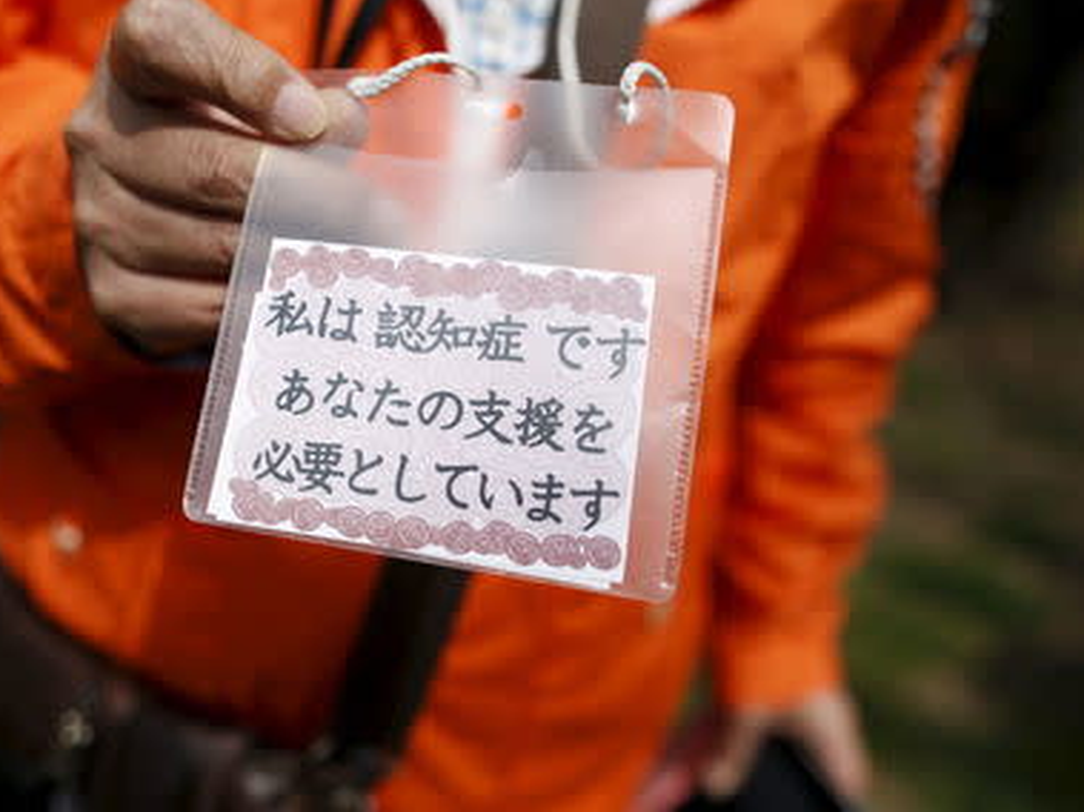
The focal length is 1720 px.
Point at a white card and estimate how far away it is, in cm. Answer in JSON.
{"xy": [439, 407], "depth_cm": 39.9}
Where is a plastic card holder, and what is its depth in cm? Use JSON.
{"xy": [479, 335], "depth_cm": 40.0}
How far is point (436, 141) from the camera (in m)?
0.414
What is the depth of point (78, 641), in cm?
59.7
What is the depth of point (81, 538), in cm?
56.7
